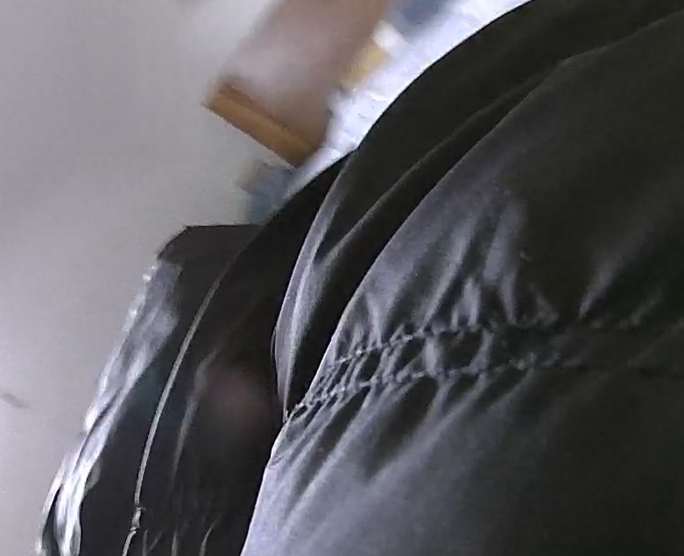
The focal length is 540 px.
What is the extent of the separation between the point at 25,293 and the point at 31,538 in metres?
0.78

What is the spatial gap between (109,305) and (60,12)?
1.23 meters

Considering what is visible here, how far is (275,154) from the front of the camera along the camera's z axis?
197.5 cm

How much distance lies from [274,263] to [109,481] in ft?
0.30

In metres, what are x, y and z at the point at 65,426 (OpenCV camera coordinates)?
(-0.830, 0.397, 1.379)

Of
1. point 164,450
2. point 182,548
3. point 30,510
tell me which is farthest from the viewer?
point 30,510

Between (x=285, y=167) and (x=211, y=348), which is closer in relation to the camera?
(x=211, y=348)

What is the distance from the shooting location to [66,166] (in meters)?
1.86

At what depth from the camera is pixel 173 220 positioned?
203.3 cm

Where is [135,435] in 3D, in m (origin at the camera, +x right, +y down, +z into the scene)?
(-0.069, 0.049, 0.161)

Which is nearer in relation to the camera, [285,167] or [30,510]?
[30,510]

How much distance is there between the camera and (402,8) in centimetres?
144.6

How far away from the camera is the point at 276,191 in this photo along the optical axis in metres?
1.76

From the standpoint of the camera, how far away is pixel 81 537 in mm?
150

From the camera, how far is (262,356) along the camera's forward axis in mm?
139

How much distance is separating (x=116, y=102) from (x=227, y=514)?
2205 millimetres

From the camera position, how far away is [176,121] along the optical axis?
77.78 inches

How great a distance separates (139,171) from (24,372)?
38.19 inches

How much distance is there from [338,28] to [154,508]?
1705 millimetres

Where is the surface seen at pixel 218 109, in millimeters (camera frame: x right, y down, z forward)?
(-453, -632, 1862)

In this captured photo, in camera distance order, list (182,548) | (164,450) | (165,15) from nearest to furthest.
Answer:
(182,548)
(164,450)
(165,15)

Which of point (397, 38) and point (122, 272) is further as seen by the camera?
point (122, 272)

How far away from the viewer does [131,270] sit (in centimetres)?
182.4
